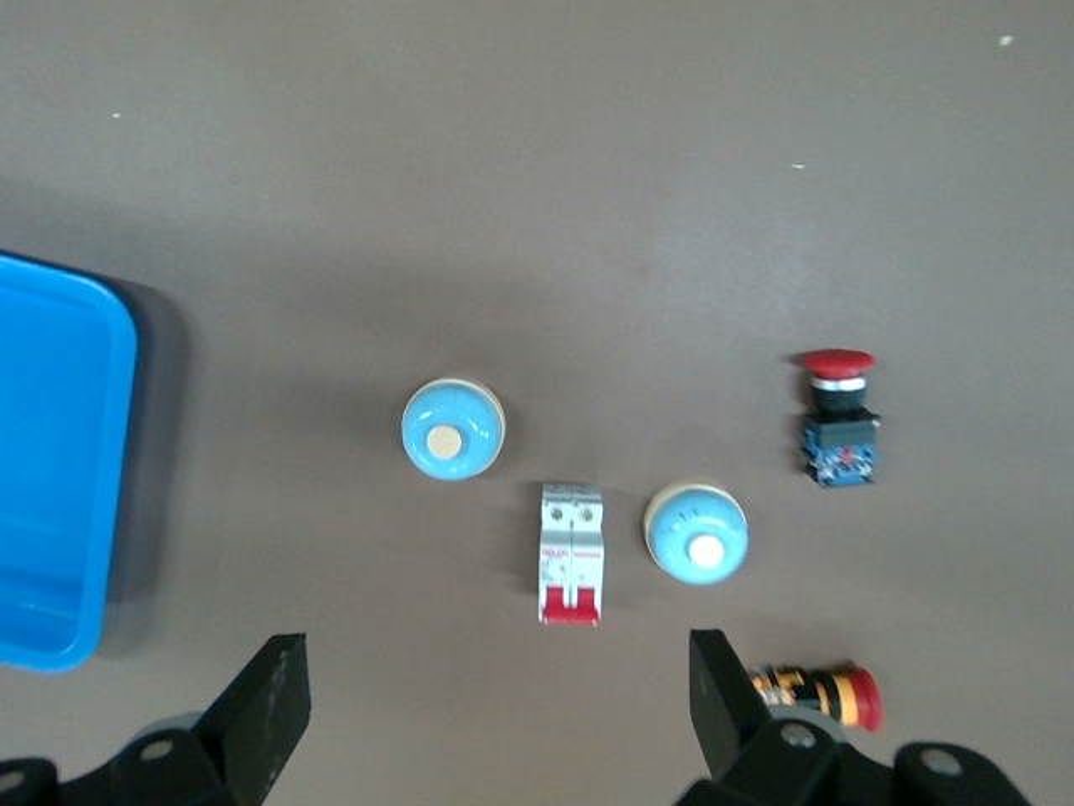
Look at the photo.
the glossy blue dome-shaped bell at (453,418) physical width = 6.0 cm
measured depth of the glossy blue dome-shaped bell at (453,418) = 37.5 cm
